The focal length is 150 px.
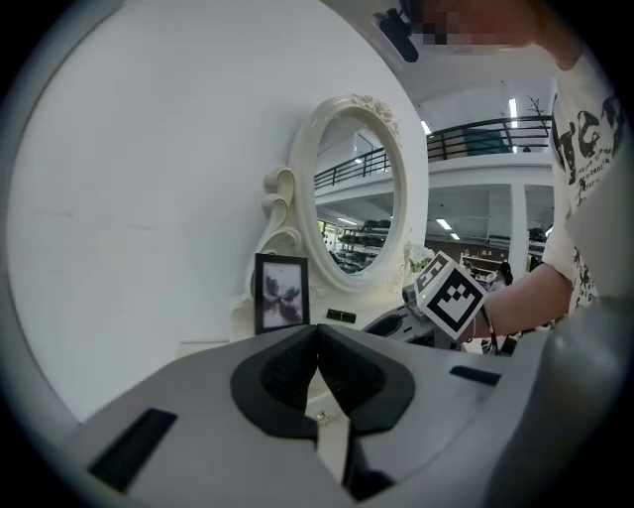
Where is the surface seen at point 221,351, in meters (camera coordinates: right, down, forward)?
(-0.048, 0.050, 0.060)

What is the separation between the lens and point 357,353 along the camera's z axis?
65 millimetres

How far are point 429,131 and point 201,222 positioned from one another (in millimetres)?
4226

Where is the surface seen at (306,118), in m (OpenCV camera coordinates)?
(-0.023, -0.332, 0.298)

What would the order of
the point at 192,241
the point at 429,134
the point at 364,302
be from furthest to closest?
the point at 429,134 > the point at 364,302 > the point at 192,241

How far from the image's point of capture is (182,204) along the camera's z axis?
9.38 inches

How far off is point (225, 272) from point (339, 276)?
286 millimetres

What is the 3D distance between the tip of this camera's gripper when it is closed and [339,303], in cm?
35.2

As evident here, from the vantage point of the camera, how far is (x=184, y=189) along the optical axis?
0.234 meters

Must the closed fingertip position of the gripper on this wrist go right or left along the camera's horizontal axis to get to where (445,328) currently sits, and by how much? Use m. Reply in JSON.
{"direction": "right", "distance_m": 0.132}

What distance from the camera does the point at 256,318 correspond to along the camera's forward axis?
244mm

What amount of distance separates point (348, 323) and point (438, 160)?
354.8 centimetres

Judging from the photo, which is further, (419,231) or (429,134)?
(429,134)

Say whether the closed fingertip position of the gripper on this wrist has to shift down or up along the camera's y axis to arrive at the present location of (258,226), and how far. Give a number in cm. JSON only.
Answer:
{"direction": "up", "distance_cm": 11.2}

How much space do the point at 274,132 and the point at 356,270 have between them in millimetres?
472

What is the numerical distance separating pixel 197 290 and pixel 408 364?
0.379m

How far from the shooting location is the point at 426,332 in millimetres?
138

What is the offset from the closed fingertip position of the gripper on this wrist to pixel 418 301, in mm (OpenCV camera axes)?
(109, 2, 37)

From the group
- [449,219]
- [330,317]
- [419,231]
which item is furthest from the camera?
[449,219]

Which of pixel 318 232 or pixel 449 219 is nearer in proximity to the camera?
pixel 318 232

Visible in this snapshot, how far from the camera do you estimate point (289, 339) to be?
0.079m

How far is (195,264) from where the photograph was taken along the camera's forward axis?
269 mm

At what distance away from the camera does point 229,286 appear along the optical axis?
310mm

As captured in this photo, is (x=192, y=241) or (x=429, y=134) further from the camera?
(x=429, y=134)

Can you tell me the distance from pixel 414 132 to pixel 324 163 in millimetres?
798

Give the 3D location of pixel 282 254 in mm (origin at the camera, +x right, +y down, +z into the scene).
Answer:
(-73, 5, 325)

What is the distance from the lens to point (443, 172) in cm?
201.7
